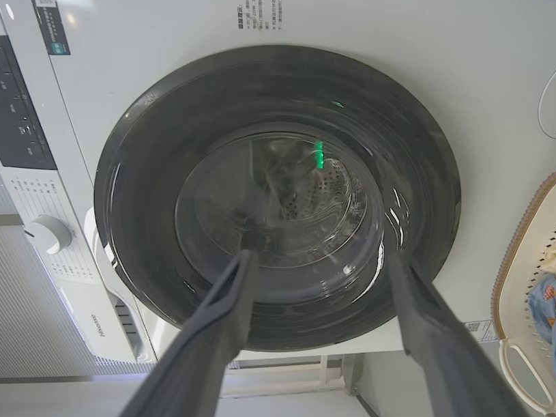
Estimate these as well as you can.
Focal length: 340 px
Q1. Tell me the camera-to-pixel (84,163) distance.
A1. 0.418 m

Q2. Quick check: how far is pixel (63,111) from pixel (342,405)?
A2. 1.656 m

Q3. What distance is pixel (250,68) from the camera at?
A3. 0.313 m

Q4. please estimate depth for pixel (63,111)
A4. 0.385 m

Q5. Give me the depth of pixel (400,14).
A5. 0.316 m

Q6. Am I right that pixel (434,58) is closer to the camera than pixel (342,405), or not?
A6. Yes

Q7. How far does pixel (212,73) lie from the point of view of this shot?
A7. 0.313 m

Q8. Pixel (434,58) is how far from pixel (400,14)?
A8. 0.059 m

